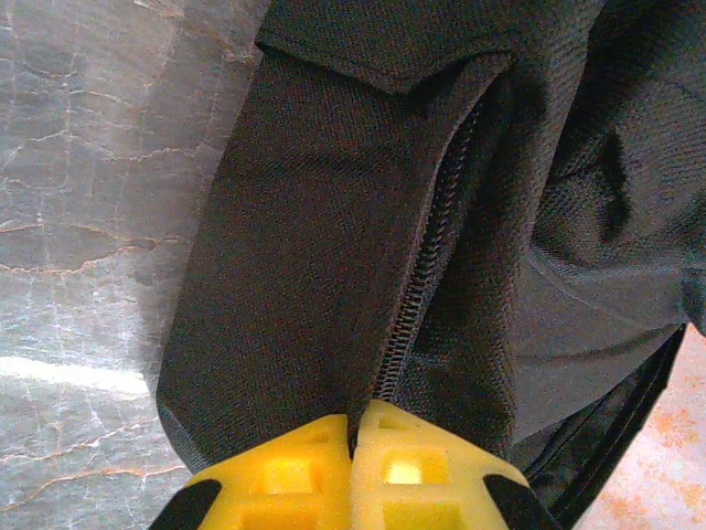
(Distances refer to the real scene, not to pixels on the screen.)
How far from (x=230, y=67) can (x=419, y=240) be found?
0.368 ft

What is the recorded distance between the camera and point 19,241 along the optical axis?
0.142 metres

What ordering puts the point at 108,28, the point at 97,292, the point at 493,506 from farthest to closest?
the point at 97,292 > the point at 108,28 > the point at 493,506

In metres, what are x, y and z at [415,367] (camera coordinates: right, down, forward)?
(0.018, 0.027, 0.117)

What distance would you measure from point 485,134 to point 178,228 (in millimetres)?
122

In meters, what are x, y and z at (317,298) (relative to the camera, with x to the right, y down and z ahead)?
(-0.009, 0.009, 0.123)

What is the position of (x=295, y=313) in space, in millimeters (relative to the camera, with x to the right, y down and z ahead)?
(-15, 14, 126)

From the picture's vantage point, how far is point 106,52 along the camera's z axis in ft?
0.455

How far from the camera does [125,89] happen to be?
0.145m

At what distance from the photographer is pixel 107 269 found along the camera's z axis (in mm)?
160

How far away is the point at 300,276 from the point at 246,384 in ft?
0.120

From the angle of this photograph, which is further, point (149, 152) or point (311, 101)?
point (149, 152)

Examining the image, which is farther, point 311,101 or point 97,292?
point 97,292

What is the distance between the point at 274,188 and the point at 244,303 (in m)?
0.037

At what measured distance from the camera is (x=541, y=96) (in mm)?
91

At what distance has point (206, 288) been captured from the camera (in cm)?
14.7

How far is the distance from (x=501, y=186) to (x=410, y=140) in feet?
0.085

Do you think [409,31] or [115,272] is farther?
[115,272]

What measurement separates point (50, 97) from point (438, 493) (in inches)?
6.08

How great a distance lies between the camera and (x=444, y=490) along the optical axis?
0.206ft

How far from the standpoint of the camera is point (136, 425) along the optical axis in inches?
7.32

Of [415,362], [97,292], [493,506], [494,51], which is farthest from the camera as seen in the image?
[97,292]

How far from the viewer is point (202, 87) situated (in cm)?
15.8
